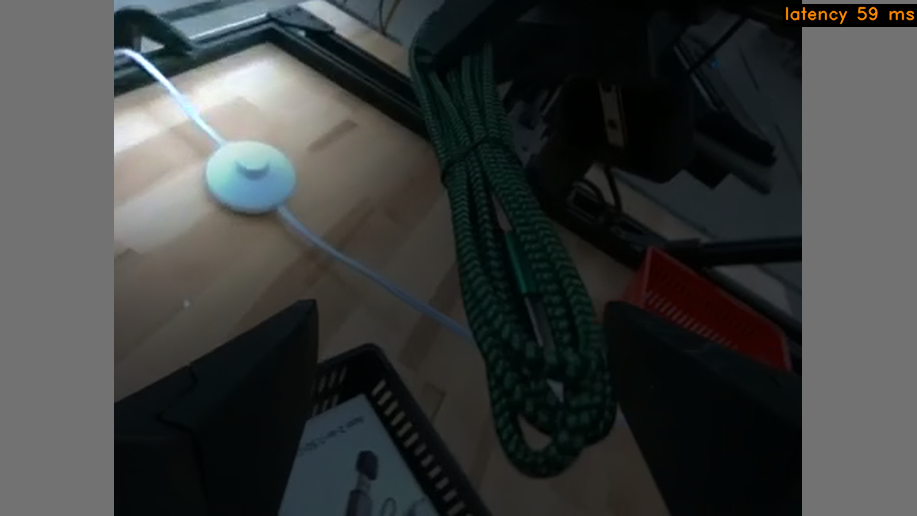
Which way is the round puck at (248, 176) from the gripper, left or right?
left
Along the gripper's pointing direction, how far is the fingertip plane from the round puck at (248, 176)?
30 cm
